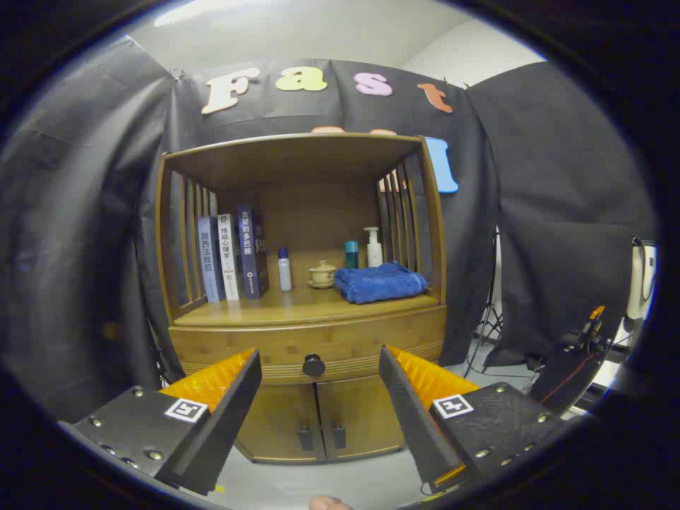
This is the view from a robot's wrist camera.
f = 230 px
Question: From where this photo was taken, how far away is the blue towel seen at (379, 282)?
(A) 268.4 centimeters
(B) 150.9 centimeters
(C) 47.7 centimeters
(D) 84.9 centimeters
Answer: C

Question: Does the wooden cabinet seen at (302, 297) or the knob seen at (313, 365) sit farther from the camera?
(A) the knob
(B) the wooden cabinet
Answer: B

Question: how far away is the surface at (158, 122) from the camera in this shot
(A) 217.8 centimeters
(B) 114.5 centimeters
(C) 31.6 centimeters
(D) 60.2 centimeters
Answer: D

Question: Let me know the depth of the surface at (499, 289).
(A) 60.8 centimeters
(B) 112.0 centimeters
Answer: B

Question: please estimate depth for the surface at (266, 259)
(A) 71.1 centimeters
(B) 129.1 centimeters
(C) 234.4 centimeters
Answer: A

